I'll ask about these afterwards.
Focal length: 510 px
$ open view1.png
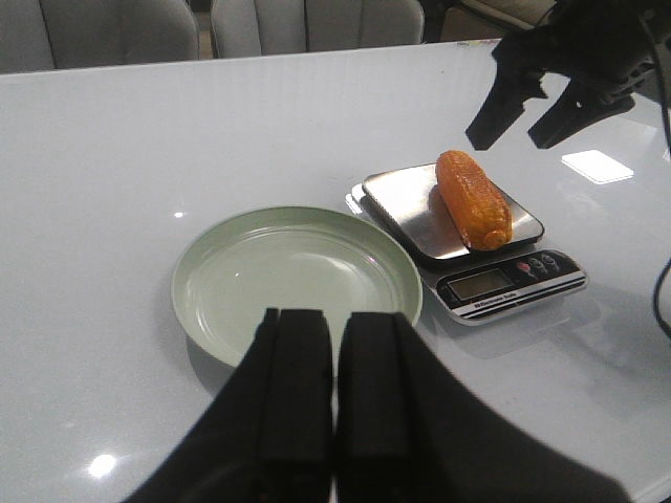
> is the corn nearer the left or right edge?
right
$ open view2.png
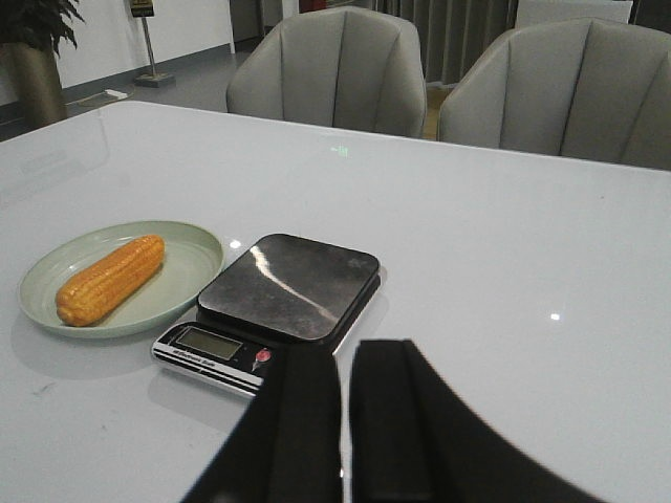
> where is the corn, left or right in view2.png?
left
